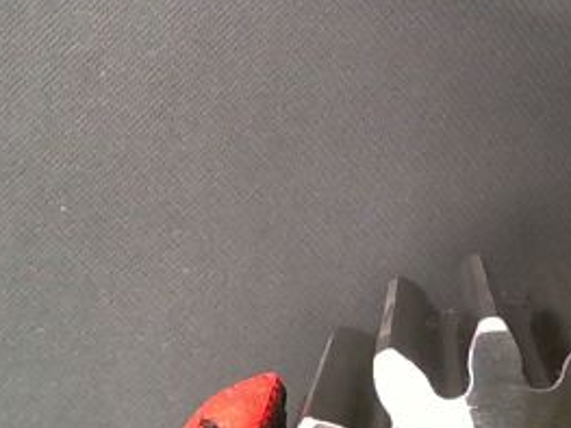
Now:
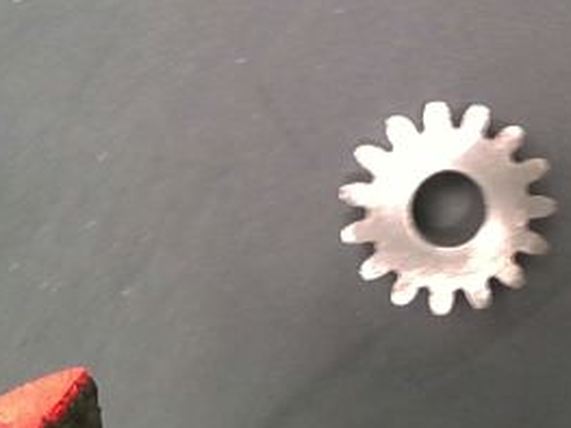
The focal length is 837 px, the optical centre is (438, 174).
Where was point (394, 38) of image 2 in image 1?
out of view
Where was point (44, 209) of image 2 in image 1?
out of view
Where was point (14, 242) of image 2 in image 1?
out of view
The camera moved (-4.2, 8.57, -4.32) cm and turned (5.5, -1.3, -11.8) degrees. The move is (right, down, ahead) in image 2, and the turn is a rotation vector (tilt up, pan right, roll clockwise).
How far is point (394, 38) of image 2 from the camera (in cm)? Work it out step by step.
Same point in image 1: out of view, so can't triangulate
Estimated depth ~ 18.8 cm
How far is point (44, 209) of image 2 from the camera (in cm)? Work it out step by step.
Same point in image 1: out of view, so can't triangulate
Estimated depth ~ 18.5 cm
